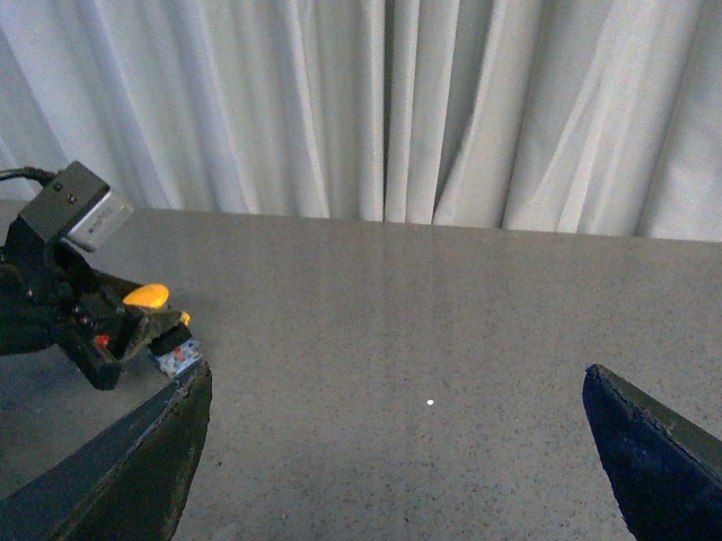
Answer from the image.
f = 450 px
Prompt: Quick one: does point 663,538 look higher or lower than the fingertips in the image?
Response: Point 663,538 is lower in the image.

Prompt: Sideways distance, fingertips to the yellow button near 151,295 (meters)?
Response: The lateral move that lines the hand up with the yellow button near 151,295 is 0.181 meters left.

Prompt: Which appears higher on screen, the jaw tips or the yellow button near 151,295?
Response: The yellow button near 151,295 is higher in the shot.

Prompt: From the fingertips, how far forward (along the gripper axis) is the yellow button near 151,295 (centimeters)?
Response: The gripper's remaining advance to be level with the yellow button near 151,295 is 23.4 centimeters.

